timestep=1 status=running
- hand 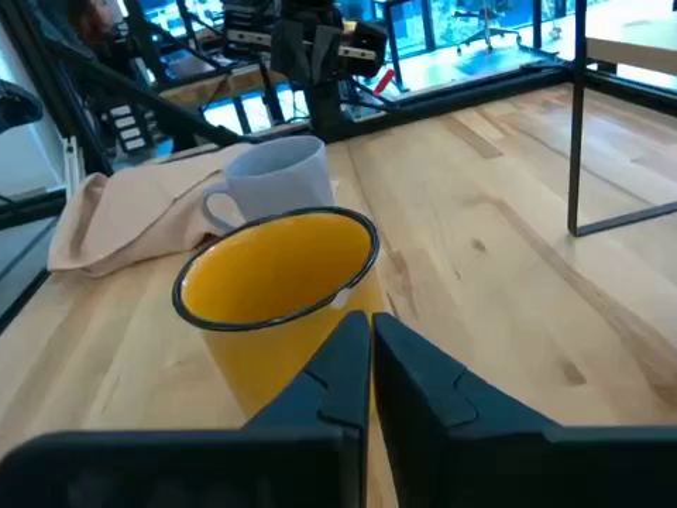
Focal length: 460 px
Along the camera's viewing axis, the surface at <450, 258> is 37.5 cm out.
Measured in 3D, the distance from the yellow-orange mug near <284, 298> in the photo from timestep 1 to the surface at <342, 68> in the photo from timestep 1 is 36.0 cm.
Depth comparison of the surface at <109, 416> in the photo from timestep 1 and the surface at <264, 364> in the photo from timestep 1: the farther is the surface at <109, 416> in the photo from timestep 1.
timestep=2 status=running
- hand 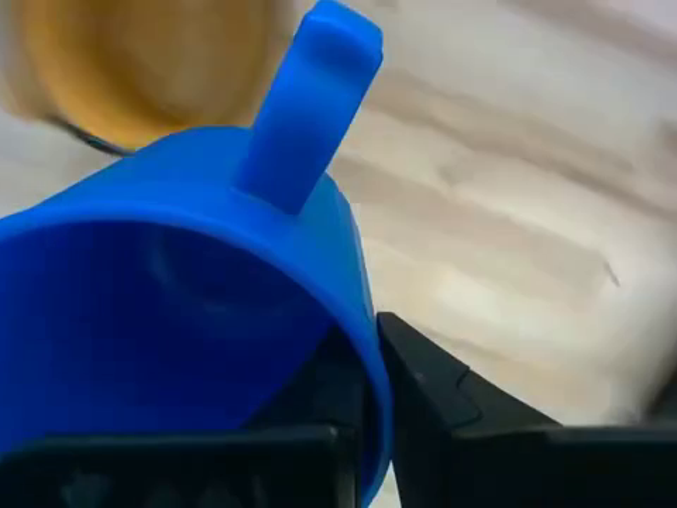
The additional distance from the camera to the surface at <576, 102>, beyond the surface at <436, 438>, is 23.9 cm.
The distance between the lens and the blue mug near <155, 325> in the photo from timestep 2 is 14.1 cm.
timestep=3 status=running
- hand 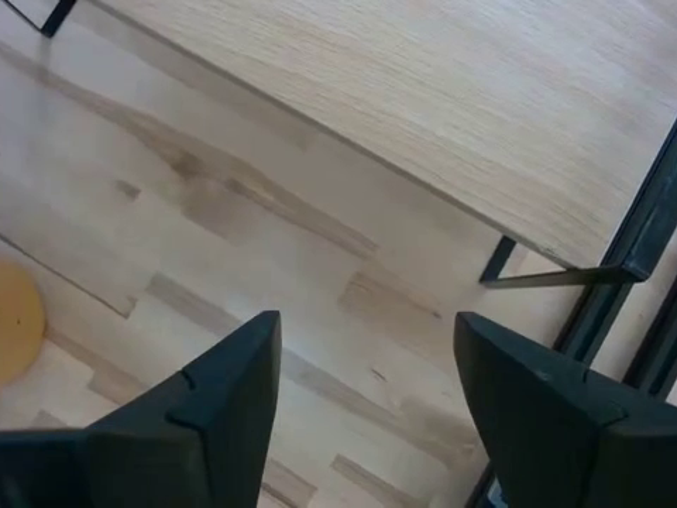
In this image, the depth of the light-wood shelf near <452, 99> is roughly 20.3 cm.
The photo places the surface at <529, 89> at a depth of 20.3 cm.
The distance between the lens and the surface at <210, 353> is 7.9 cm.
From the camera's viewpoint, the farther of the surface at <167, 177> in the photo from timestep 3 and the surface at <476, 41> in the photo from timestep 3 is the surface at <167, 177> in the photo from timestep 3.
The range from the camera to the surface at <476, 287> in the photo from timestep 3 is 34.9 cm.
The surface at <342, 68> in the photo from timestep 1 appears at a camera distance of 55.3 cm.
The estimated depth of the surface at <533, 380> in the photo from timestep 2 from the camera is 38.1 cm.
